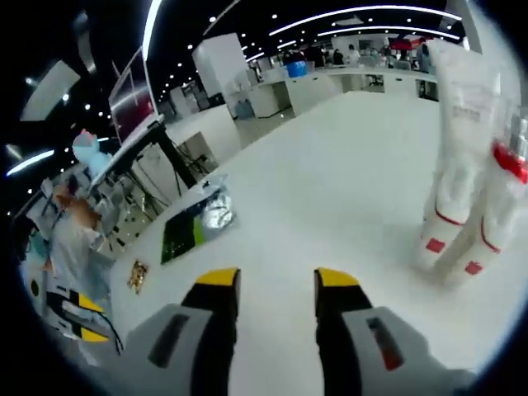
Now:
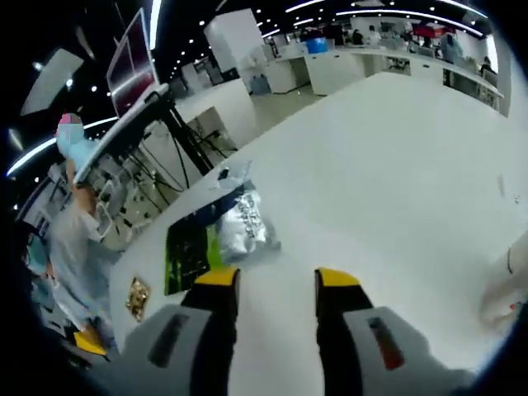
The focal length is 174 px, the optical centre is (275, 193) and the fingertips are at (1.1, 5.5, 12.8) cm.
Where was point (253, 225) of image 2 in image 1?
[223, 212]
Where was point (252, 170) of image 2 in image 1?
[228, 179]
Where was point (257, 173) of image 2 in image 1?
[234, 184]
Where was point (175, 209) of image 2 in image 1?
[169, 212]
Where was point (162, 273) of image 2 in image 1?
[159, 252]
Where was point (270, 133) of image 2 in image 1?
[248, 149]
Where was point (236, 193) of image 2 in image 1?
[214, 195]
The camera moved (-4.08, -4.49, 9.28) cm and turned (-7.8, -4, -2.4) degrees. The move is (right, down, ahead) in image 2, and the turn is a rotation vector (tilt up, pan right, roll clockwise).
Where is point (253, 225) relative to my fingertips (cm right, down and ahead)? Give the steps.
Same point in image 1: (223, 212)
Lens distortion: small
Without the rotation = (223, 212) rotated by (7.8, 4, 2.4) degrees = (236, 186)
Parallax in y = 186 - 225 = -39 px
Pixels from centre = 186 - 193 = -7 px
Depth = (focal length × move down - pixels from centre × move ahead) / parallax = (174 × (-4.49) - (-7) × 9.28) / (-39) = (-781.26 - (-64.96)) / (-39) = -716.3 / (-39) = 18.4 cm
Right of the camera = (x - centre x) × depth / focal length = (253 - 275) × 18.4 / 174 = -2.3 cm
Down from the camera = (y - centre y) × depth / focal length = (225 - 193) × 18.4 / 174 = 3.4 cm
Offset = (right, down, depth) - fingertips = (-2.3, 3.4, 18.4) - (1.1, 5.5, 12.8) = (-3.4, -2.1, 5.6) cm
Between the fingers? no
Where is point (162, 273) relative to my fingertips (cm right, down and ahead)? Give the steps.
Same point in image 1: (159, 252)
Lens distortion: too large to triangulate
Estimated depth ≈ 17.6 cm
Right of the camera ≈ -15.2 cm
Down from the camera ≈ 10.7 cm
Offset = (right, down, depth) - fingertips = (-15.2, 10.7, 17.6) - (1.1, 5.5, 12.8) = (-16.3, 5.2, 4.8) cm
Between the fingers? no
